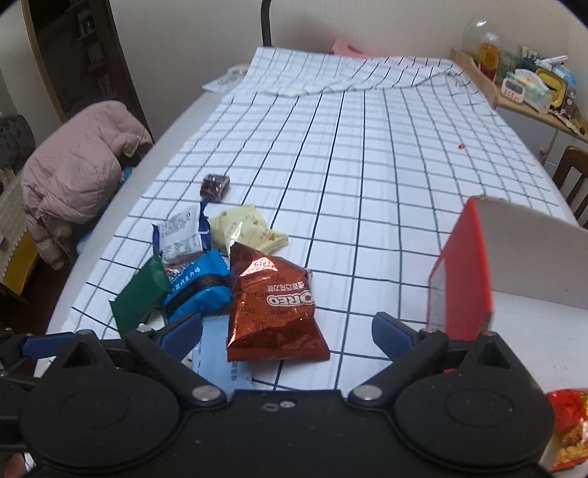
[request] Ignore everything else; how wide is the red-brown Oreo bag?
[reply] About 6.3 centimetres across.
